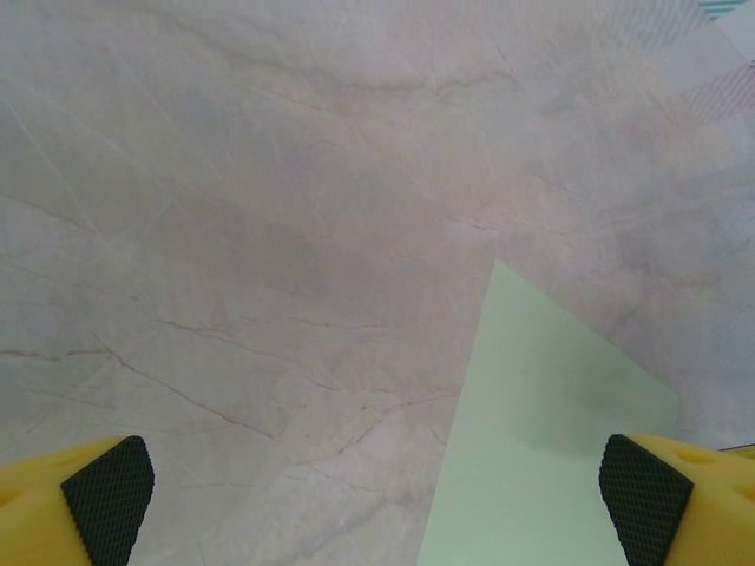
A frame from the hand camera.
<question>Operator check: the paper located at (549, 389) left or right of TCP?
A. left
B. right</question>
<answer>B.</answer>
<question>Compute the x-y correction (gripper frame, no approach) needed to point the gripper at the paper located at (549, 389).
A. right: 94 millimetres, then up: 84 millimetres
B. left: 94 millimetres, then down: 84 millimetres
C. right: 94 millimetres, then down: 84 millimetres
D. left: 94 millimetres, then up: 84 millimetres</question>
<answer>C.</answer>
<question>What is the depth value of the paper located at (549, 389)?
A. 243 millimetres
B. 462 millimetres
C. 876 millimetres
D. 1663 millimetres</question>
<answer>A.</answer>
